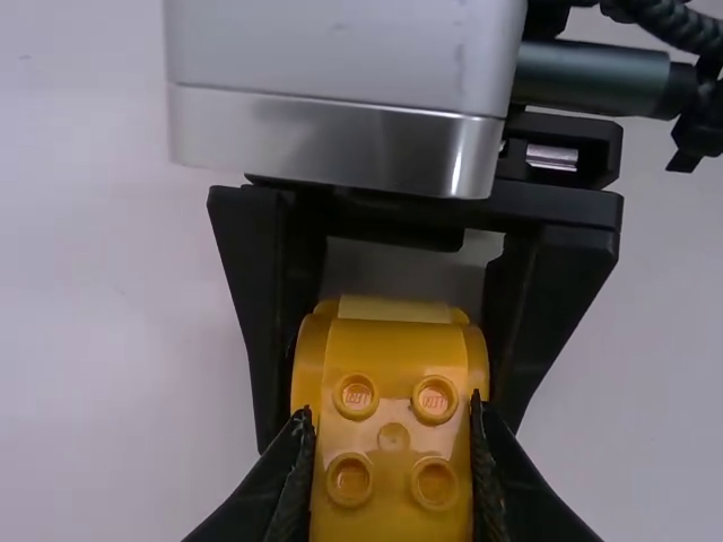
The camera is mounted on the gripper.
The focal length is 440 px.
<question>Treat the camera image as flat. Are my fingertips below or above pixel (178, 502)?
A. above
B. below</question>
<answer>A.</answer>
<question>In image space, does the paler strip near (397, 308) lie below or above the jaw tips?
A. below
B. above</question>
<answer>B.</answer>
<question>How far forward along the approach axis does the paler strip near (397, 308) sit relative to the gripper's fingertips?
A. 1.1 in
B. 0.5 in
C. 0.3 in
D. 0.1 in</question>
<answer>A.</answer>
